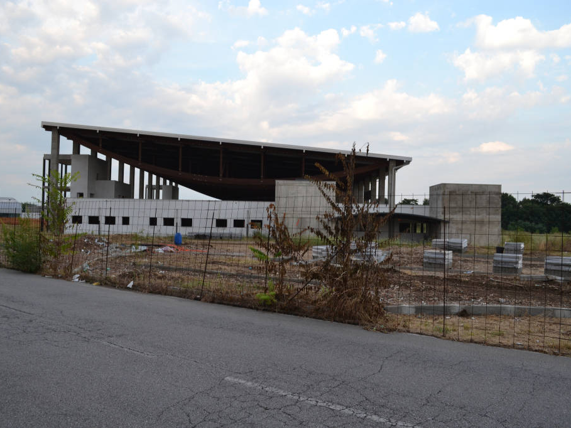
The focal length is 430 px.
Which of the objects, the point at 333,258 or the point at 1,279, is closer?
the point at 333,258

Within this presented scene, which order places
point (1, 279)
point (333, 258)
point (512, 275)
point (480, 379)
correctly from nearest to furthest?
1. point (480, 379)
2. point (333, 258)
3. point (1, 279)
4. point (512, 275)

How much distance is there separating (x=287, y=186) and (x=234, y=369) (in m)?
34.5

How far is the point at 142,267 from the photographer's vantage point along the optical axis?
14777mm

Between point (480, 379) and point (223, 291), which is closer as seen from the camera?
point (480, 379)

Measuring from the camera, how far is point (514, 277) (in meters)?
16.1

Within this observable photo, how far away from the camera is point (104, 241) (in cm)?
2442

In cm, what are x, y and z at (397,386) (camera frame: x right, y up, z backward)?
(122, -188, -467)

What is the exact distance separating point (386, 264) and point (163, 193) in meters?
52.2

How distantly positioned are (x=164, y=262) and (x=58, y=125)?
32401mm

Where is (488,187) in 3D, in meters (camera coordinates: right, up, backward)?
(19.36, 2.55, -41.18)

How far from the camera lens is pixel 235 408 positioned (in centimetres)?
395

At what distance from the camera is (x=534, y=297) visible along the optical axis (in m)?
12.5

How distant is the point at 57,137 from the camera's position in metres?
43.2

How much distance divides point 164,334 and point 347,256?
3.70 m

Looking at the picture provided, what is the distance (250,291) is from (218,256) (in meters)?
12.0

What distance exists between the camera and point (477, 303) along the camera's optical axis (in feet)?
36.3

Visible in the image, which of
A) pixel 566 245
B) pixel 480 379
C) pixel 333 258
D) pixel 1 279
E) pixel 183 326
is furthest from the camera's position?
pixel 566 245

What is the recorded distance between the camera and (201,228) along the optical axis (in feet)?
127

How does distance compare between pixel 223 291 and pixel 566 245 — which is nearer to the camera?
pixel 223 291

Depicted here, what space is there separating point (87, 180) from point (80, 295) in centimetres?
3853

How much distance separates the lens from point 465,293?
12750 millimetres

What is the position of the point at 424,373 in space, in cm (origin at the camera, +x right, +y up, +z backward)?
(166, -191, -516)
